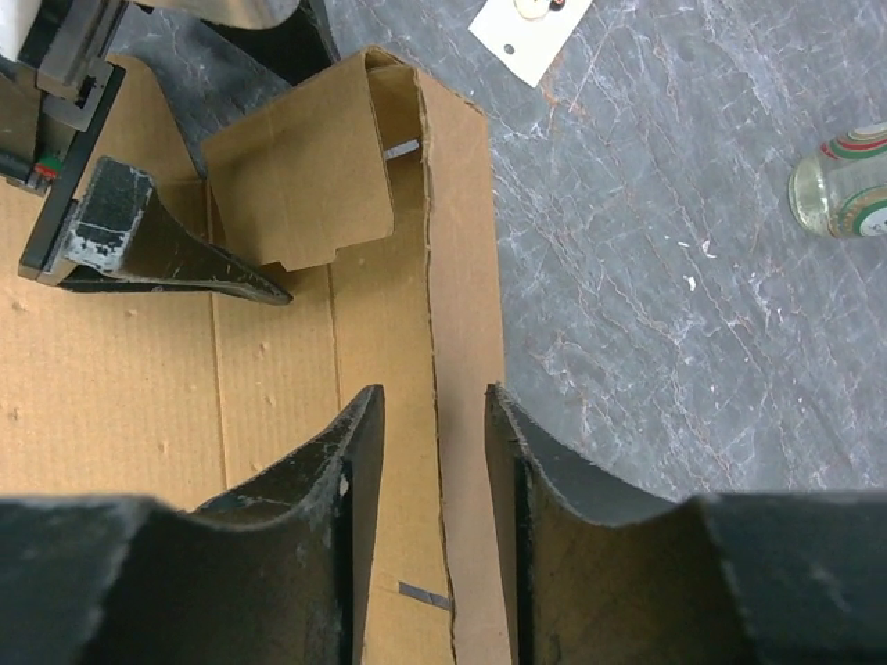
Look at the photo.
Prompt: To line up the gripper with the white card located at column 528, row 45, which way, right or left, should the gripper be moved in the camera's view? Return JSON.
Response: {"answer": "right"}

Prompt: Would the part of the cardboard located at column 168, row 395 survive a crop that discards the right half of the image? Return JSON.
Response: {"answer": "yes"}

